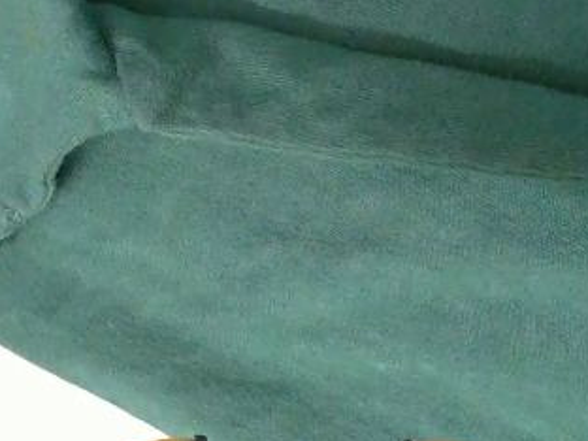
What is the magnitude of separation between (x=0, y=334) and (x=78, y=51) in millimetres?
102

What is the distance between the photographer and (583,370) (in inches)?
5.24

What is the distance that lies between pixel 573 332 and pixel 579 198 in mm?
25

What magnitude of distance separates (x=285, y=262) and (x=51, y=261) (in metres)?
0.075

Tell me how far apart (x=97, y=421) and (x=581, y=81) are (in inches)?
6.54

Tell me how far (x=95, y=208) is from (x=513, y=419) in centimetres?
10.8

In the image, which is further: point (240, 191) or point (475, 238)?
point (240, 191)

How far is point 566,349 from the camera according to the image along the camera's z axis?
133 mm

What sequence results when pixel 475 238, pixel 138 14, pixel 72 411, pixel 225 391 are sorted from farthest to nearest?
pixel 72 411 > pixel 225 391 > pixel 138 14 > pixel 475 238

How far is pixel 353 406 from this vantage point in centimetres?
16.5

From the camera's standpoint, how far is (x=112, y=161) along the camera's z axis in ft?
0.574

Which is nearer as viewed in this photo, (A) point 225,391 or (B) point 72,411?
(A) point 225,391

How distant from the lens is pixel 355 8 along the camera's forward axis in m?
0.133

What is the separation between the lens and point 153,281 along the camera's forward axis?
0.596 ft

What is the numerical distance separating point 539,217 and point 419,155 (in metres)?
0.024

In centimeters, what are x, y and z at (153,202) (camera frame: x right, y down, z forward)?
(-3.3, -0.4, 17.2)

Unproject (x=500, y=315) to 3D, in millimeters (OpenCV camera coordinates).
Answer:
(38, 18, 137)

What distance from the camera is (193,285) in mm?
175

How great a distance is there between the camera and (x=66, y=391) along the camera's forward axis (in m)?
0.222

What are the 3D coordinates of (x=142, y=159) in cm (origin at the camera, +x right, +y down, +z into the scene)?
(-3.5, -1.4, 17.0)

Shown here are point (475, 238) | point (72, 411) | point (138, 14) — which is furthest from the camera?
point (72, 411)

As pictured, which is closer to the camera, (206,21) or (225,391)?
(206,21)

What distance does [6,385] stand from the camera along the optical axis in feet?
0.780
